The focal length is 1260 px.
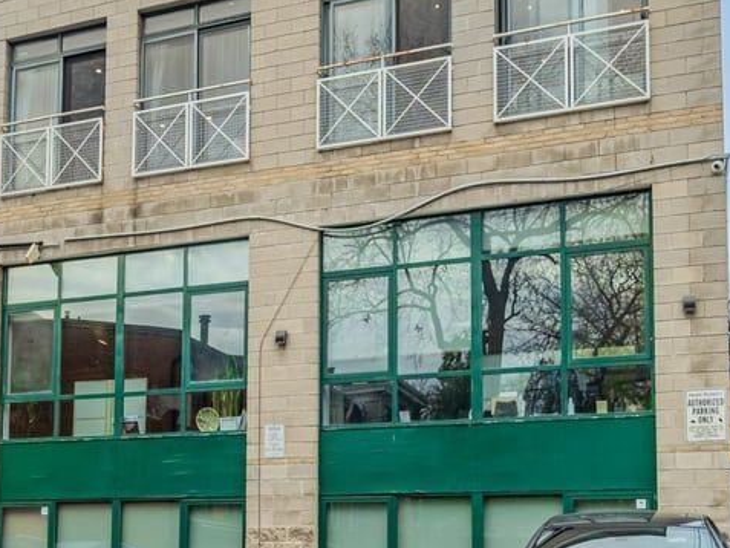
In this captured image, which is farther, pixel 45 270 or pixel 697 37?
pixel 45 270

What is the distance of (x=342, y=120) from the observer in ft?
54.4

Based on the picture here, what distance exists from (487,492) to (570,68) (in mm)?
5225

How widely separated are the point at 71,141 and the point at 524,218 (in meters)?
7.07

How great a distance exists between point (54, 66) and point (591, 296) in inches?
354

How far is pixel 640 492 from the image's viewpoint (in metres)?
14.2

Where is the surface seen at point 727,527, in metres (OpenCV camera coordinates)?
(3.90, 2.73, 13.64)

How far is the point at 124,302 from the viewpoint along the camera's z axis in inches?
692

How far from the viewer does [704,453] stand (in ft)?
45.5

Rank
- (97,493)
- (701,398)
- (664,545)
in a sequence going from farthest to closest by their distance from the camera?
(97,493)
(701,398)
(664,545)

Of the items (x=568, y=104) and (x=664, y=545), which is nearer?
(x=664, y=545)

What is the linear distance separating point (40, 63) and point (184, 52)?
2564mm

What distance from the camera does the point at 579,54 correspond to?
1544cm

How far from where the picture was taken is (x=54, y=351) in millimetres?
17950

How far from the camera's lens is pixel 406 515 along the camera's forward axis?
50.4ft

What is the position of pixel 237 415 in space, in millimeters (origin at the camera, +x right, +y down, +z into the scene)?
(-1663, 1851, 16421)

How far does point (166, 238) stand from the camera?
17393mm

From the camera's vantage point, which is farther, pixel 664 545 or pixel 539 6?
pixel 539 6

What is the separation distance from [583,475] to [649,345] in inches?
65.5

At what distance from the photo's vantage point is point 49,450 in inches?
692

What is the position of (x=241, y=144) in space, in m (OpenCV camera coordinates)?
(-1.69, -1.77, 17.16)

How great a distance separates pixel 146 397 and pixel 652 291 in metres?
6.94

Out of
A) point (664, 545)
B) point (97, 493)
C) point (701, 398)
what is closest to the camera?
point (664, 545)
